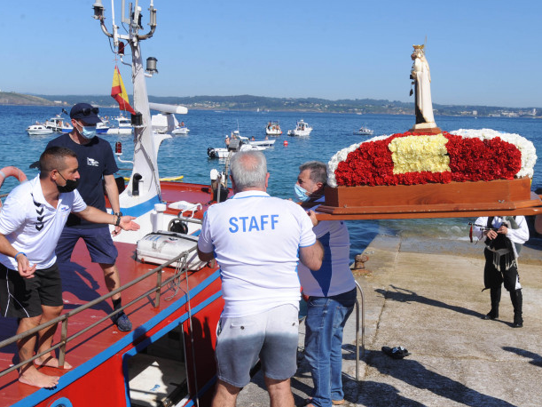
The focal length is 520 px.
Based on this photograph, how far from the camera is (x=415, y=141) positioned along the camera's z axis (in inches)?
155

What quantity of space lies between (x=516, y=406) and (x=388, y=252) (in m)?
9.34

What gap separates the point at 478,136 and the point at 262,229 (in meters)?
1.88

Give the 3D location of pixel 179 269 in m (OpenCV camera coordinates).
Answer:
(-0.98, 0.72, 5.65)

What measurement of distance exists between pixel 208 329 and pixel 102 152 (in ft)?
8.57

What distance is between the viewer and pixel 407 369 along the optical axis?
5602mm

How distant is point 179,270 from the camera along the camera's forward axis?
18.6ft

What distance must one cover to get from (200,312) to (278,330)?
125 inches

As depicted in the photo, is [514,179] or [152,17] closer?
[514,179]

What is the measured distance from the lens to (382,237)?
60.1 feet

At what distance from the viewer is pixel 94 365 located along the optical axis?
4.63m

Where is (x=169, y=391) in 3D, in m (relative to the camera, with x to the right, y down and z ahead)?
(-1.16, 2.16, 6.01)

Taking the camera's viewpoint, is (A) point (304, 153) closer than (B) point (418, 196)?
No

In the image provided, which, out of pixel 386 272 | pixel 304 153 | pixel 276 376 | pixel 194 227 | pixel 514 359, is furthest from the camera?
pixel 304 153

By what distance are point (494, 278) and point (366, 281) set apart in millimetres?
3230

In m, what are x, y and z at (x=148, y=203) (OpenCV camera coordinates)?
(-2.25, -0.01, 9.71)

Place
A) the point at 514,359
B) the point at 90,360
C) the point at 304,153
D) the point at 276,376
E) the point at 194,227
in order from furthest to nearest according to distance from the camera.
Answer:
the point at 304,153
the point at 194,227
the point at 514,359
the point at 90,360
the point at 276,376

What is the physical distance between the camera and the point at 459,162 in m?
3.77

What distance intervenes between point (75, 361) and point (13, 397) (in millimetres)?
642

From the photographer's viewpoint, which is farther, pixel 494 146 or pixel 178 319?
pixel 178 319

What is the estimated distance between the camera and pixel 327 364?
445cm

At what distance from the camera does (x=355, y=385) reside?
5218mm

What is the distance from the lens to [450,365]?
567cm
